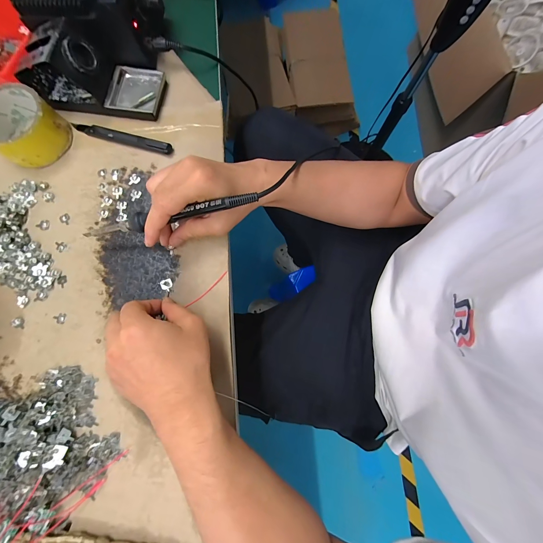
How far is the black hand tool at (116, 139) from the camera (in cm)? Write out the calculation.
Edge pixels: (72, 125), (174, 151)
Physical span parallel to the image plane ≈ 14.2 cm
Apparent span = √((174 - 72)² + (151 - 125)²) = 105 px
Focal length ≈ 260 px
Depth = focal length × physical span / apparent span = 260 × 14.2 / 105 = 35.2 cm
